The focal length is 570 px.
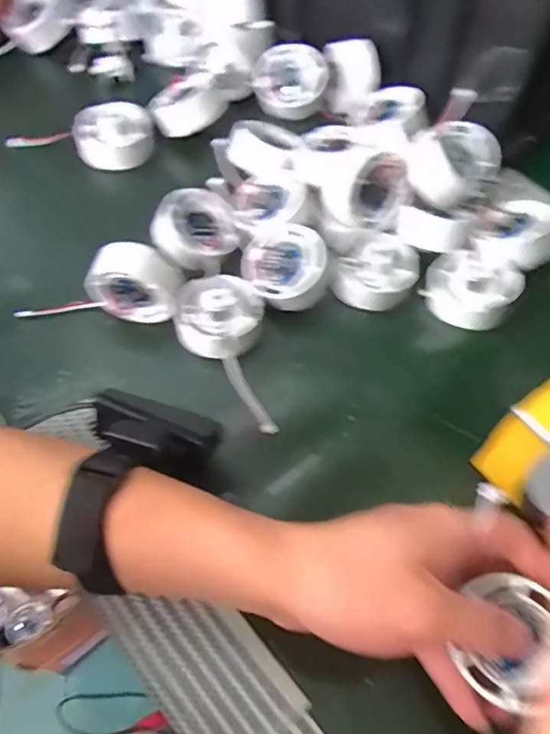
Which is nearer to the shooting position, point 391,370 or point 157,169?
point 391,370

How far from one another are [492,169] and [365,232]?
0.12 meters

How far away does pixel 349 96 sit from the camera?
1.674ft

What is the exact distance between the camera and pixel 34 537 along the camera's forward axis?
0.888 ft

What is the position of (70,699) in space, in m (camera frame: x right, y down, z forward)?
(-0.335, 0.545, 0.920)

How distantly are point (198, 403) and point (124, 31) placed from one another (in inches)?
15.62

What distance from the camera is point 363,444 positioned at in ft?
1.18

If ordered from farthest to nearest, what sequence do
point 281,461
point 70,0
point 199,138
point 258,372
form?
point 70,0
point 199,138
point 258,372
point 281,461

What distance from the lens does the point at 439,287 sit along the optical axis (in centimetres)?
41.0

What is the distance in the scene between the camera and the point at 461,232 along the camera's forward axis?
0.41m

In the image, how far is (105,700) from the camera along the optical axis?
36.42 inches

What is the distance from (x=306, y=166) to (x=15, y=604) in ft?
2.32

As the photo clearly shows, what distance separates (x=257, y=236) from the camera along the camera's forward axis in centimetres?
41.3

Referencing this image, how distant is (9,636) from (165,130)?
0.69 meters

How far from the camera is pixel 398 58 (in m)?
0.48

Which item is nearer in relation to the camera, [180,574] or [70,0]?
[180,574]

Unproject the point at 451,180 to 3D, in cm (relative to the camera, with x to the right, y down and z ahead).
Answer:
(12.2, -12.9, 40.3)

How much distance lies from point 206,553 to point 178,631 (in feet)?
0.26

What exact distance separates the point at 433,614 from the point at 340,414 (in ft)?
0.50

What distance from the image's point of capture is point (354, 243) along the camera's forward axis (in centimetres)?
41.4

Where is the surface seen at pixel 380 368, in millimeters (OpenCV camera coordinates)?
(70, 1, 381)

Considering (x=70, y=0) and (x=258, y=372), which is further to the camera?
(x=70, y=0)

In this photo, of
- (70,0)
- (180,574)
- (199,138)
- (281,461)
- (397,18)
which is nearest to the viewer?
(180,574)
